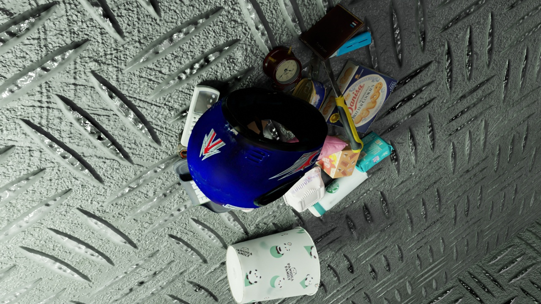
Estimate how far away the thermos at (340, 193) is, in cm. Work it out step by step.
Opposite edges: (311, 212), (360, 171)
Actual size across the line of sight ≈ 21.5 cm
Size in the image = √((360 - 311)² + (212 - 171)²) = 64 px
Focal length ≈ 390 px
Distance from the camera = focal length · actual size / size in the image = 390 · 21.5 / 64 = 131.0 cm
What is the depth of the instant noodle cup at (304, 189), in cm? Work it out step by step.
Opposite edges: (285, 203), (320, 168)
Actual size across the line of sight ≈ 15.3 cm
Size in the image = √((320 - 285)² + (203 - 168)²) = 49 px
Distance from the camera = focal length · actual size / size in the image = 390 · 15.3 / 49 = 121.8 cm
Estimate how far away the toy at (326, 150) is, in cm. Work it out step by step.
Opposite edges: (287, 142), (342, 139)
Actual size across the line of sight ≈ 14.7 cm
Size in the image = √((342 - 287)² + (142 - 139)²) = 55 px
Distance from the camera = focal length · actual size / size in the image = 390 · 14.7 / 55 = 104.2 cm
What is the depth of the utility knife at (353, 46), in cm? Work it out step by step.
Opposite edges: (329, 57), (371, 41)
Actual size across the line of sight ≈ 10.9 cm
Size in the image = √((371 - 329)² + (57 - 41)²) = 45 px
Distance from the camera = focal length · actual size / size in the image = 390 · 10.9 / 45 = 94.5 cm
